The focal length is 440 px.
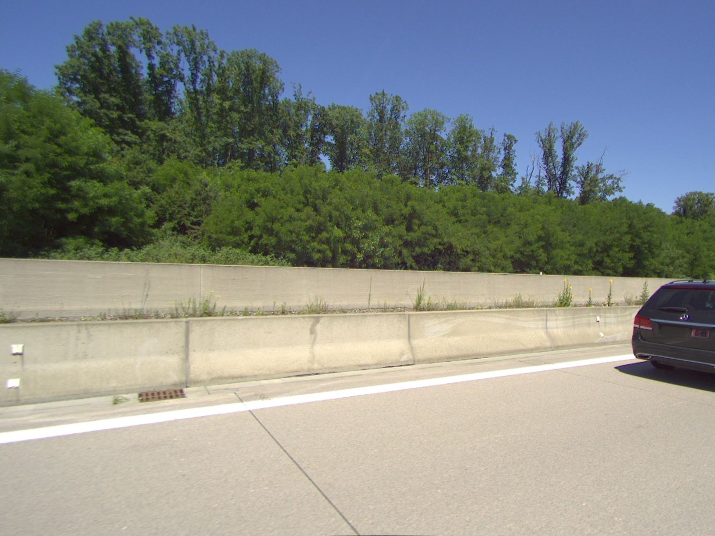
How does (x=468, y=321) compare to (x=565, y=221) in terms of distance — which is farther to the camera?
(x=565, y=221)

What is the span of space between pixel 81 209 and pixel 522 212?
39.9 m

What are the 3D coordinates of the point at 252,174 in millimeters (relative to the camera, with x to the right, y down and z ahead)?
(-8644, -7400, 37074)

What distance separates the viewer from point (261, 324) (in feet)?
20.9

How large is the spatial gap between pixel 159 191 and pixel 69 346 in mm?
35769

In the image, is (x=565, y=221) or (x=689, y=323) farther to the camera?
(x=565, y=221)

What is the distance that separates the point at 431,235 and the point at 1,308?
102ft

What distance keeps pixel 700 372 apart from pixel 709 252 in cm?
7170

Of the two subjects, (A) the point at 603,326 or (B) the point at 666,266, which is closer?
(A) the point at 603,326

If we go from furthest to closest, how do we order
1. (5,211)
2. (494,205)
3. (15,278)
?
(494,205)
(5,211)
(15,278)

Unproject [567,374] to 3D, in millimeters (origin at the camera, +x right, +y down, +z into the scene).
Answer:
(3163, 1537, 6419)

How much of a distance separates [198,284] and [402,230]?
28060mm

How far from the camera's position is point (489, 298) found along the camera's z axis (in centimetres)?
1141

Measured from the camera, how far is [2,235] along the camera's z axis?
2550cm

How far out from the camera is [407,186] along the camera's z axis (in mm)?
37391

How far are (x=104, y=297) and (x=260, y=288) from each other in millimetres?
2563

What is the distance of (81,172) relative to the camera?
2844 cm

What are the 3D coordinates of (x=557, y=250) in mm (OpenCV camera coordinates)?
(19151, -1594, 41135)

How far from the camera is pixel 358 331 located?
710 centimetres

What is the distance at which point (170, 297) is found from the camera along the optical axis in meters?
7.98

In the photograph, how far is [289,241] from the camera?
33297mm

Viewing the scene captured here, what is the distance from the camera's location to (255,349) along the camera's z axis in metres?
6.31

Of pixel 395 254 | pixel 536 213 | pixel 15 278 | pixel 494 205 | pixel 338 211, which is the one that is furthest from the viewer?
pixel 494 205
